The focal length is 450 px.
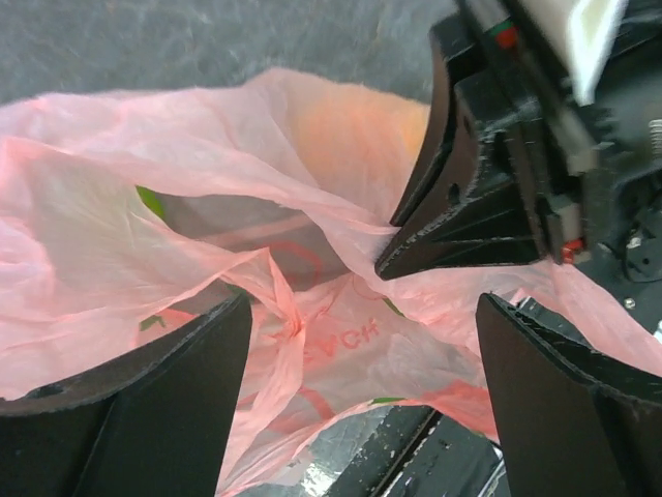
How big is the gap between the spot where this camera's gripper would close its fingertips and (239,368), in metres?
0.043

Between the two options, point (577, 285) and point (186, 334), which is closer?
point (186, 334)

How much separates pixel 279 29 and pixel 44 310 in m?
0.299

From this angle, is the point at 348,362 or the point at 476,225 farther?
the point at 348,362

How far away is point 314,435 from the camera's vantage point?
0.272 metres

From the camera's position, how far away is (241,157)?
0.219 m

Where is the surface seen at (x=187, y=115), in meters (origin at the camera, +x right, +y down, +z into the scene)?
(-0.070, -0.066, 0.228)

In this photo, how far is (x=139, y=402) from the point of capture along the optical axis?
0.079 meters

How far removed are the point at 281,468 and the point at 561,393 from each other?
0.240m

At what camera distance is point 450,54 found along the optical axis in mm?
138

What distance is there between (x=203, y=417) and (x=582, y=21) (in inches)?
5.16

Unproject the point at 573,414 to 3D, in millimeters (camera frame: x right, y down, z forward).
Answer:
(44, 30, 77)

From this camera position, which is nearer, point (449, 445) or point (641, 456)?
point (641, 456)

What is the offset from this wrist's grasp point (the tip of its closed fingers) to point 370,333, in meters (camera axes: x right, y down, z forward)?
(0.018, 0.042, 0.168)

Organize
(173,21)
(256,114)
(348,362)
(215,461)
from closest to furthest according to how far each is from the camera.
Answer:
(215,461), (256,114), (348,362), (173,21)

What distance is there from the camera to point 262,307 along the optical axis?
1.006 feet

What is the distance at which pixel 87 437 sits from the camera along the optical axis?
65mm

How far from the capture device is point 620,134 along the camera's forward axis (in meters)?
0.131

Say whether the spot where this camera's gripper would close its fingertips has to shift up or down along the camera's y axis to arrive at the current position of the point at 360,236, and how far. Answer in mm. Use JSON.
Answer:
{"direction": "up", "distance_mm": 25}

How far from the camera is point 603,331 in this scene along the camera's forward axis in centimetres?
16.8

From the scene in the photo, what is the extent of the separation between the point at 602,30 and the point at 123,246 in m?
0.239

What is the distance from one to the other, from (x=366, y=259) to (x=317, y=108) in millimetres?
138

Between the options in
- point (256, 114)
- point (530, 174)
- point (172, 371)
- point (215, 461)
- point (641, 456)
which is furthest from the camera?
point (256, 114)

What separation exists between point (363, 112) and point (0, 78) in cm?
29.0

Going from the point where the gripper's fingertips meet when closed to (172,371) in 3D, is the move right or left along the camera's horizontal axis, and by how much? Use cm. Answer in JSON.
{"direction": "left", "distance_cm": 4.2}

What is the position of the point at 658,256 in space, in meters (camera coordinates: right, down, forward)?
(0.295, 0.007, 0.376)

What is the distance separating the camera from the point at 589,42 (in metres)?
0.105
